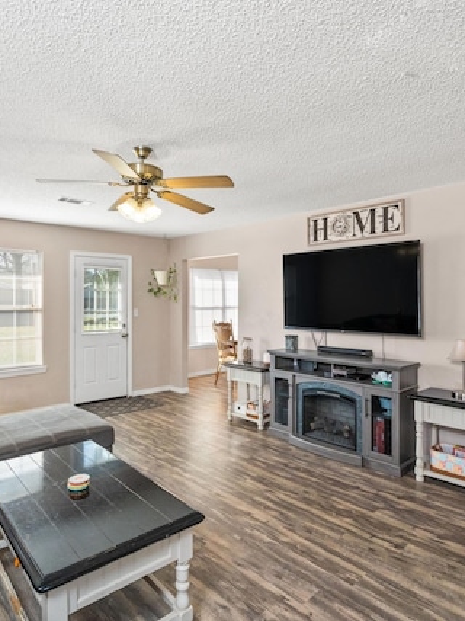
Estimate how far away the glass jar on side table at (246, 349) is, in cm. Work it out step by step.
Opposite edges: (245, 336), (246, 364)
True size ≈ 34.4 cm
Size in pixels = sqrt((246 - 245)^2 + (364 - 336)^2) = 28 px
Focal length ≈ 400 px
Distance from the camera = focal length * true size / size in pixels = 400 * 34.4 / 28 = 491.4 cm
